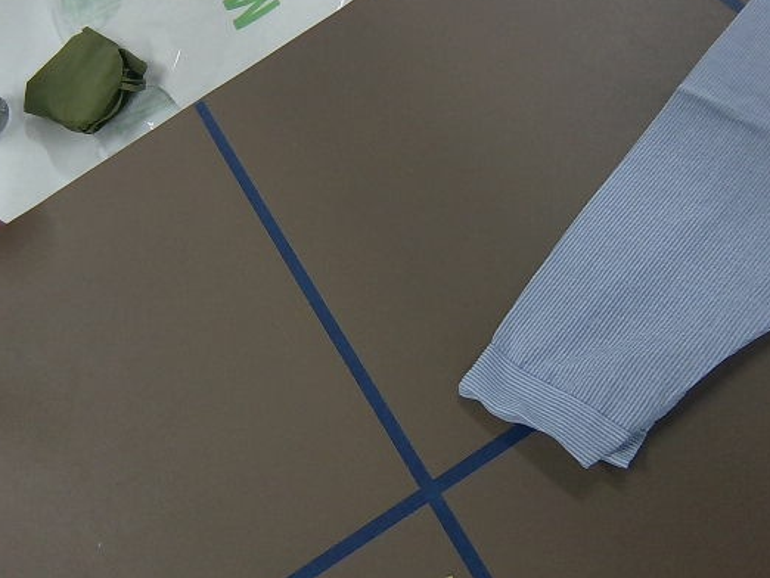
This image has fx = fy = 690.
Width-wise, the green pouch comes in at 4.2 in.
